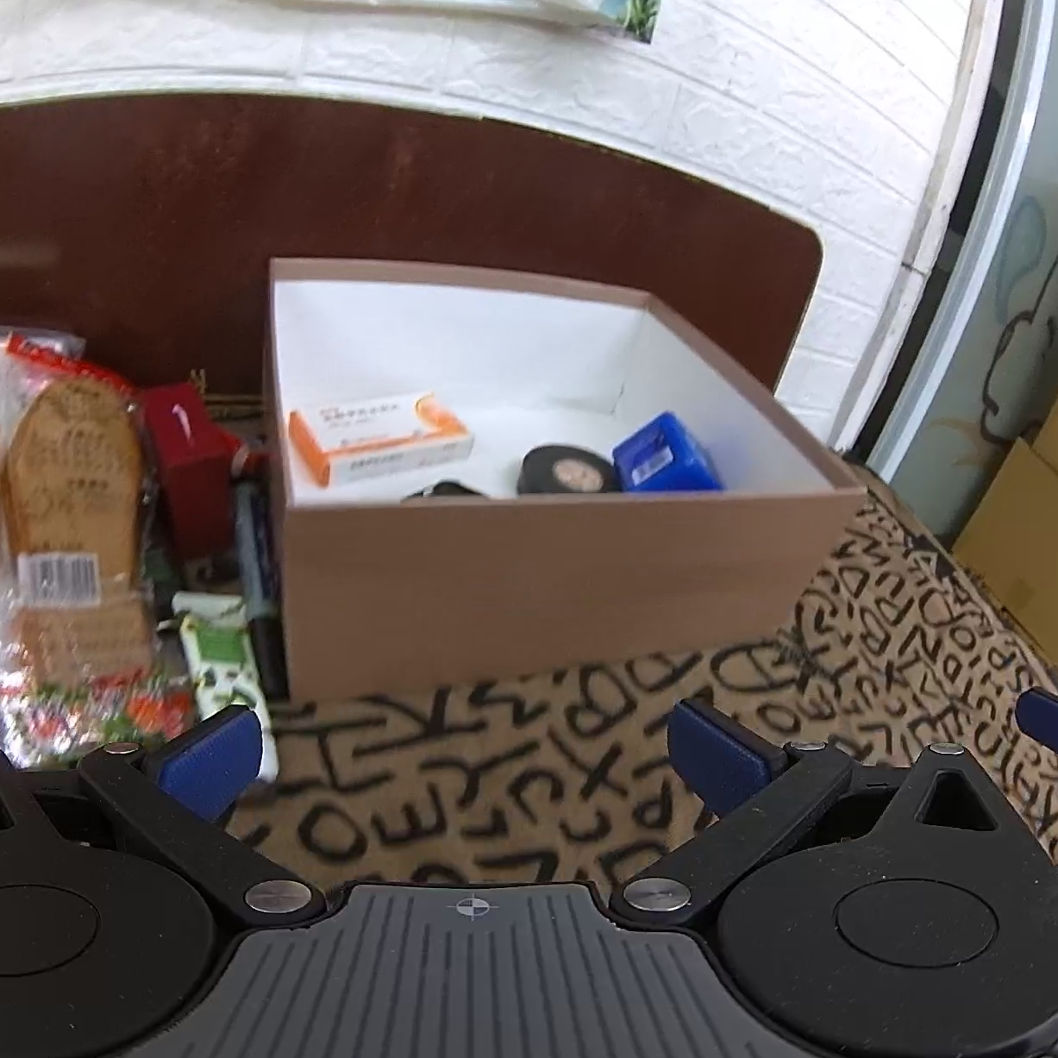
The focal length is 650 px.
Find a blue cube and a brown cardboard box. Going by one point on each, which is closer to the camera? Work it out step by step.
Blue cube: pixel (666, 465), depth ≈ 39.0 cm
Brown cardboard box: pixel (529, 572), depth ≈ 26.2 cm
Depths: 26.2 < 39.0
Closer: brown cardboard box
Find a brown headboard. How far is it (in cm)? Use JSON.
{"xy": [183, 218], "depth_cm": 35.2}
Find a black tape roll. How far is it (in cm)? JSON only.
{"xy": [567, 471], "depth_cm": 43.5}
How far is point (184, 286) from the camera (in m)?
0.382
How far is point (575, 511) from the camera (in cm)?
24.0
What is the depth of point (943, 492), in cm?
92.1
